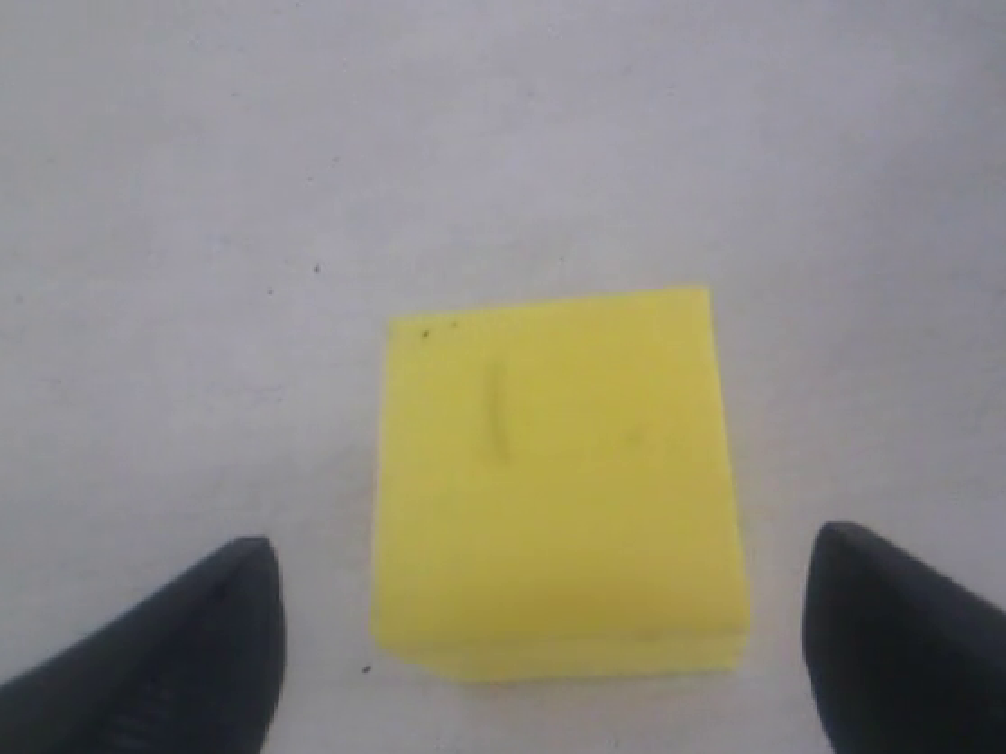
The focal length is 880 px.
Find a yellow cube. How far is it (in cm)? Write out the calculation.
Position in the image: (557, 540)
Endpoints: (377, 501), (731, 476)
Span in pixels = √((731 - 377)² + (501 - 476)²) = 355 px
Real span ≈ 5.8 cm
Distance from the camera = focal length · real span / span in pixels = 880 · 5.8 / 355 = 14.4 cm
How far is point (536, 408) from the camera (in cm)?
14.8
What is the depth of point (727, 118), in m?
0.251
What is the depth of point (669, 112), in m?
0.254
